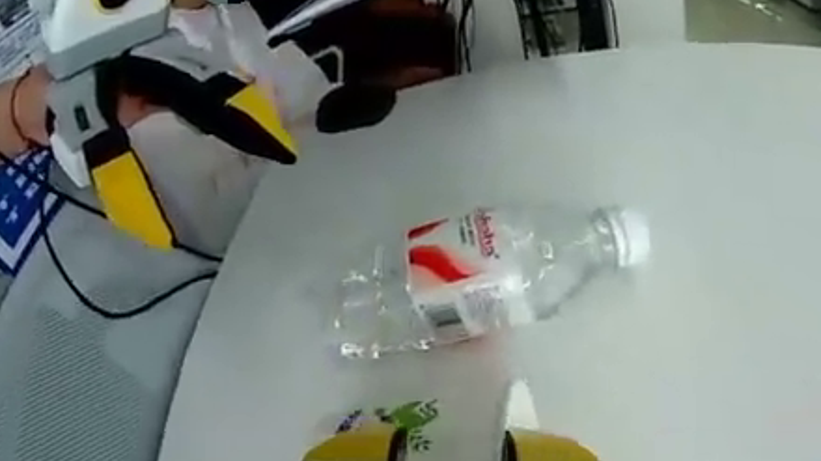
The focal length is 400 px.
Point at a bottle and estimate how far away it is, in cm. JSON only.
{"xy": [480, 271], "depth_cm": 16.7}
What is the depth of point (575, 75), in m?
0.34
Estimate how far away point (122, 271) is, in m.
0.25
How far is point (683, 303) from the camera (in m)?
0.18
